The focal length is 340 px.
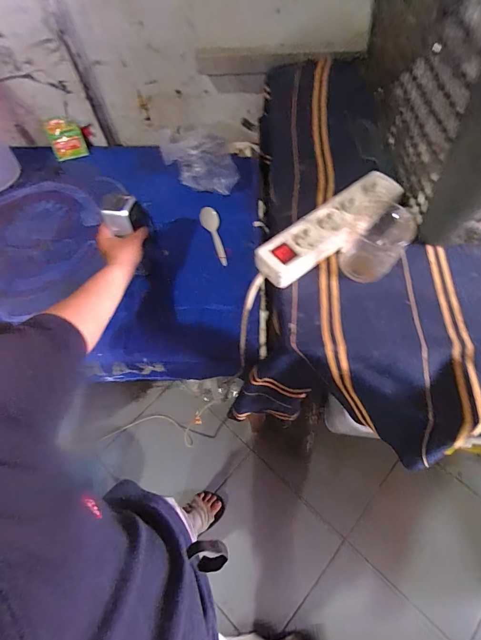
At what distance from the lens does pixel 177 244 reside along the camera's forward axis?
0.698 meters

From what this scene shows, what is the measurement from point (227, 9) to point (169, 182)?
12.85 inches

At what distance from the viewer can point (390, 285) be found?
0.452 meters

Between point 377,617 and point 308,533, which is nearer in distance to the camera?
point 377,617

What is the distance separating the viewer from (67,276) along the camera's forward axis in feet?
2.185

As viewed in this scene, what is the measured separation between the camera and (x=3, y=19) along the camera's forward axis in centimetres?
61.9

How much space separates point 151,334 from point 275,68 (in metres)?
0.601

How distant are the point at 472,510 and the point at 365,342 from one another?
112.7 cm

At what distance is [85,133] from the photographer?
80.6 centimetres

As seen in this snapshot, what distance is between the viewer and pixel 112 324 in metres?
0.610

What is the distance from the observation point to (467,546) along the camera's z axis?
3.660 ft

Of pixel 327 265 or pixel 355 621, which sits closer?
pixel 327 265

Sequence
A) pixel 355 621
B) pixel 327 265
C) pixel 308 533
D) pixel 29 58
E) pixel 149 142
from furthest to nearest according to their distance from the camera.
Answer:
pixel 308 533 > pixel 355 621 > pixel 149 142 > pixel 29 58 > pixel 327 265

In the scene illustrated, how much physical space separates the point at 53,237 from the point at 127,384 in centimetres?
70.0

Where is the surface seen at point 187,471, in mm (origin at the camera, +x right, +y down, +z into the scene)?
(-199, 569, 1272)

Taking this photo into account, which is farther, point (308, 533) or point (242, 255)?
point (308, 533)

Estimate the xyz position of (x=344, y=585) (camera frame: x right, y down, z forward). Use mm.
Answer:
(347, 888, 1131)

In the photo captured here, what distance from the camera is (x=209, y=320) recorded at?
0.635m

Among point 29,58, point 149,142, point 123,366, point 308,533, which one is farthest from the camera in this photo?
point 308,533

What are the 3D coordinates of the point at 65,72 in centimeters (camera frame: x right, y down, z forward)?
(-36.3, -51.5, 70.5)

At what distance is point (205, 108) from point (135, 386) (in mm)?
949

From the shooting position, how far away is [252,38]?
673mm

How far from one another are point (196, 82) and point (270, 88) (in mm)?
171
